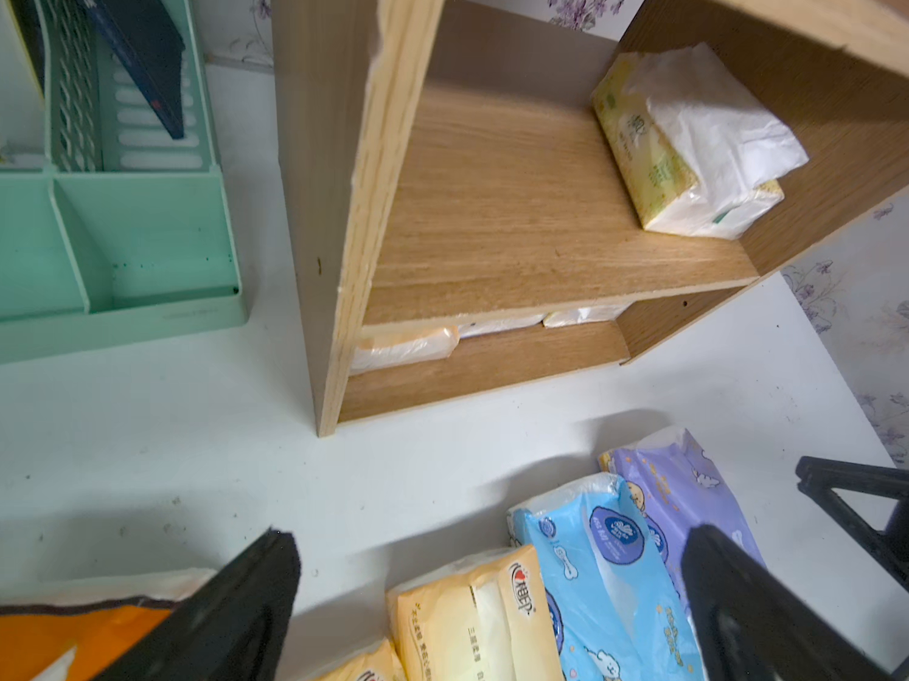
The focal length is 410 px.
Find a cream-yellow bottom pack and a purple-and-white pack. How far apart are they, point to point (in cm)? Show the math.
Cream-yellow bottom pack: pixel (470, 615), depth ~ 25.0 cm
Purple-and-white pack: pixel (681, 493), depth ~ 34.2 cm
Difference in the image plane ~ 17.4 cm
Depth difference = 34.2 - 25.0 = 9.2 cm
Total distance = sqrt(difference in the image plane**2 + depth difference**2) = sqrt(17.4**2 + 9.2**2) = 19.7 cm
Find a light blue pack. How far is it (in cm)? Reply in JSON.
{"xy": [624, 635], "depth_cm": 27.6}
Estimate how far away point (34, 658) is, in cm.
16.2
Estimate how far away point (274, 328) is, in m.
0.330
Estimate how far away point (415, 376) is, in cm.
33.8
